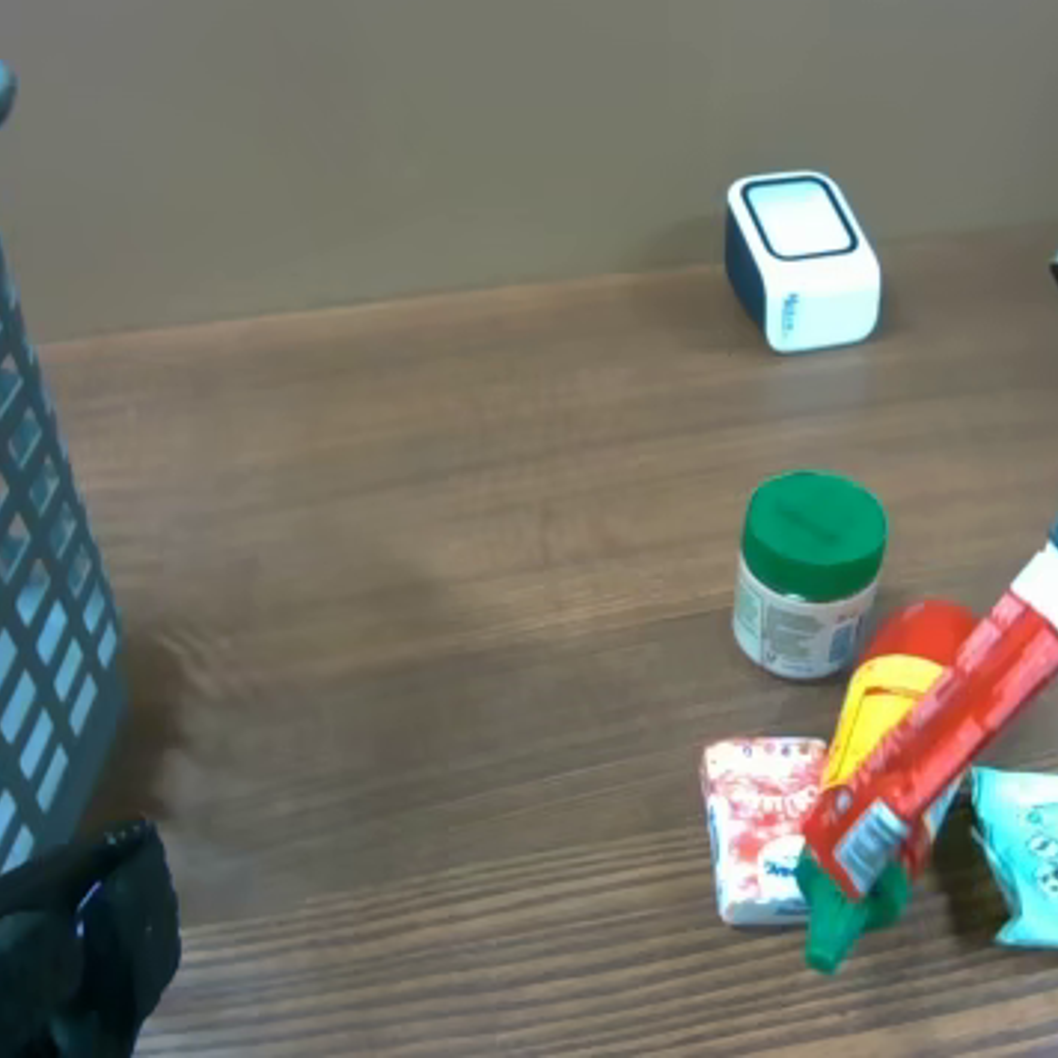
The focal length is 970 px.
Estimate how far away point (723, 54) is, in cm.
71.1
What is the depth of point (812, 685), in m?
0.478
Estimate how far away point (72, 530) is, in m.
0.389
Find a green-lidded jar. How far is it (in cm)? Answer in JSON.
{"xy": [812, 539], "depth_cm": 43.8}
